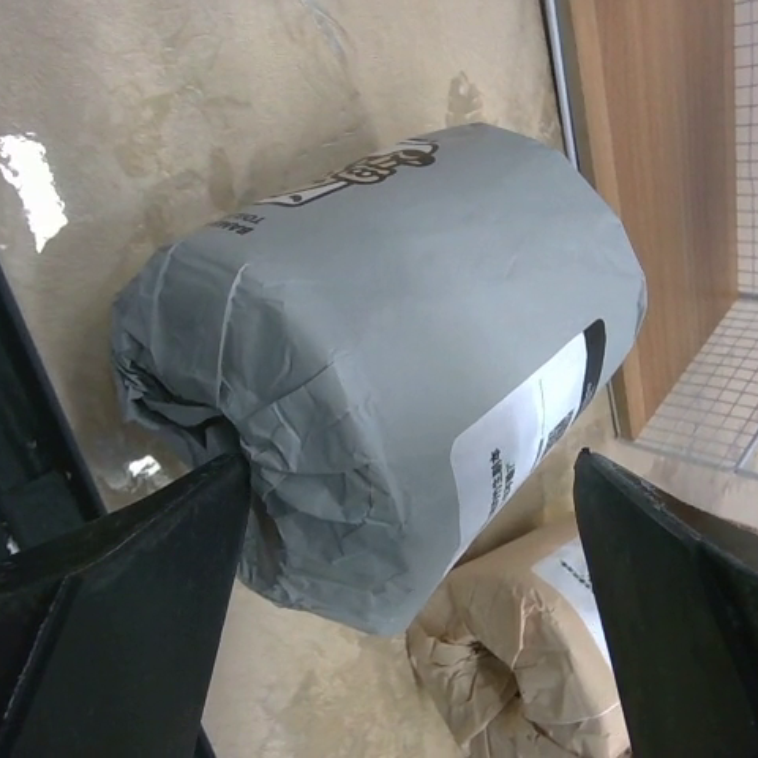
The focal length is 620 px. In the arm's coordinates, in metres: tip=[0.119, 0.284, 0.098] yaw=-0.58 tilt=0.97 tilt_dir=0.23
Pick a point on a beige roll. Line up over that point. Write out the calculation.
Beige roll: at (509, 656)
Where the gripper would land: (409, 463)
Offset right in the image ≈ 0.088 m
Offset up in the image ≈ -0.117 m
Image right, in the arm's axes = (cos(yaw), sin(yaw)) = (cos(-0.58), sin(-0.58)) = (0.836, -0.548)
Image up, in the arm's axes = (-sin(yaw), cos(yaw)) = (0.548, 0.836)
Move = offset right * image right + offset up * image up = 0.088 * (0.836, -0.548) + (-0.117) * (0.548, 0.836) = (0.009, -0.146) m
New position = tip + move = (0.119, 0.284) + (0.009, -0.146) = (0.128, 0.138) m
Length of the move = sqrt(0.009^2 + (-0.146)^2) = 0.146 m
Lined up before the move (within 0.02 m)? 0.146 >= 0.02, so no
